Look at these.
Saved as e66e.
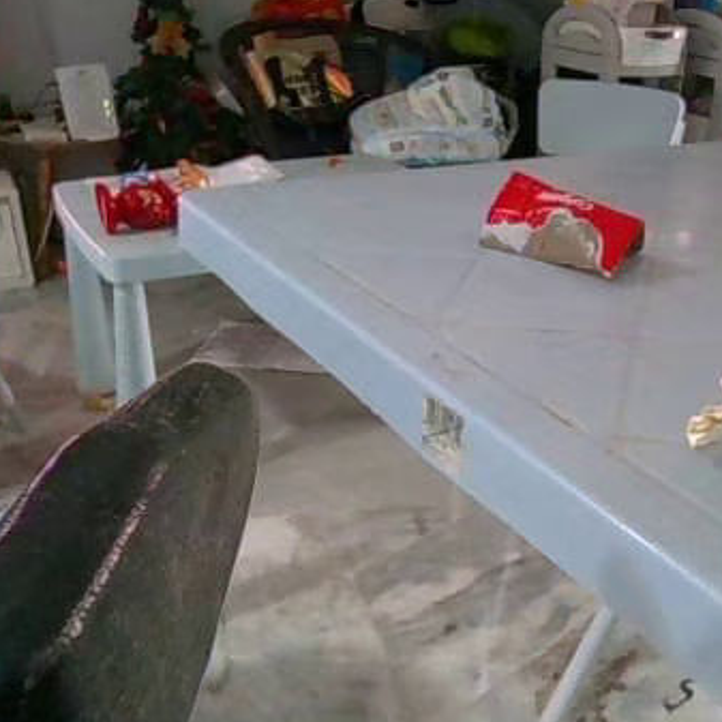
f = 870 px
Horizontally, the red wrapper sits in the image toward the right.
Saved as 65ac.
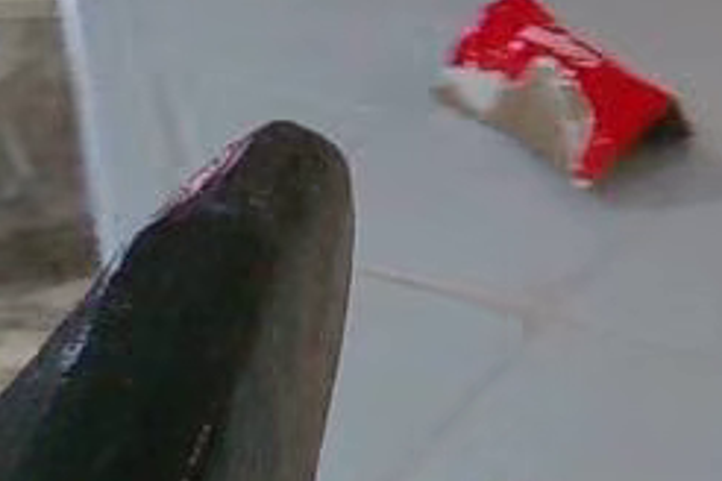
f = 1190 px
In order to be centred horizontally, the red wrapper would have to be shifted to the left.
